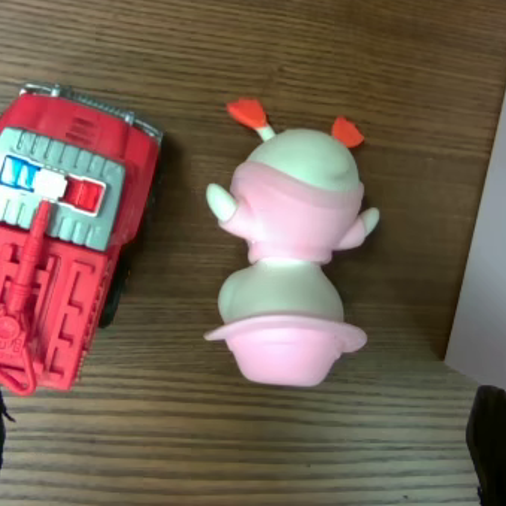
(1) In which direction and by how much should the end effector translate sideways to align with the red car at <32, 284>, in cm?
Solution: Should be 6.1 centimetres left.
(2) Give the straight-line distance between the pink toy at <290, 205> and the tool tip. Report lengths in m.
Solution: Estimated at 0.104 metres.
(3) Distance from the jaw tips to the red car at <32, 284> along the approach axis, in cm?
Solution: The red car at <32, 284> is 5.3 centimetres ahead.
